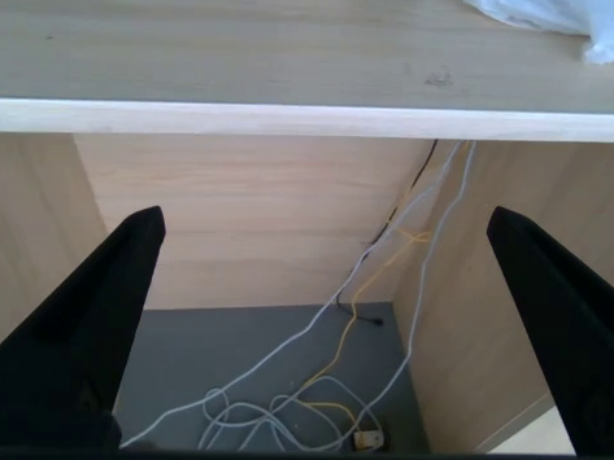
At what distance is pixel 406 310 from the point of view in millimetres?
1105

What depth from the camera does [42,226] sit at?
0.635 meters

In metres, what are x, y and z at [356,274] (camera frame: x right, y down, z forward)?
(0.128, 0.118, 1.106)

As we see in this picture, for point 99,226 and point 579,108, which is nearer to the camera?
point 579,108

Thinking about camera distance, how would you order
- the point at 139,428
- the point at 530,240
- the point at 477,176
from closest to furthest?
the point at 530,240, the point at 477,176, the point at 139,428

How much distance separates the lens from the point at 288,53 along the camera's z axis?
25.6cm

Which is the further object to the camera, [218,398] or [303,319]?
[303,319]

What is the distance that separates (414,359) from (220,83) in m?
0.985

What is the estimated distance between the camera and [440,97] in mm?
244

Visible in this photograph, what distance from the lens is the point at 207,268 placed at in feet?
3.399

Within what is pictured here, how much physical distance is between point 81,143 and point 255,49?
61.9 cm

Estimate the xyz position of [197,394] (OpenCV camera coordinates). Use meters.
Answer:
(-0.262, 0.399, 1.009)

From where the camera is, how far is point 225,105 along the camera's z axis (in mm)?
219

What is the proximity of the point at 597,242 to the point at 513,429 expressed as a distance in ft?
1.170

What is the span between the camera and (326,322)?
1150 millimetres

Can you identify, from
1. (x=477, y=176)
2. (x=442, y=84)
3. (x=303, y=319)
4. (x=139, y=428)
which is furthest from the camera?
(x=303, y=319)

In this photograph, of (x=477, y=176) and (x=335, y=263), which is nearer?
(x=477, y=176)

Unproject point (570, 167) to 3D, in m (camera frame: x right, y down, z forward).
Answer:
(0.355, -0.083, 0.580)

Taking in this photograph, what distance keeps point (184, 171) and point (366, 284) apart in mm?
570

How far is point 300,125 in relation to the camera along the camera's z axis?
0.232 meters

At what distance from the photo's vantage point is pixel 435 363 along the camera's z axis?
0.960 m

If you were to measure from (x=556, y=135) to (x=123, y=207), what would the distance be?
809mm

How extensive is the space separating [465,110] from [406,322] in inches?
36.85
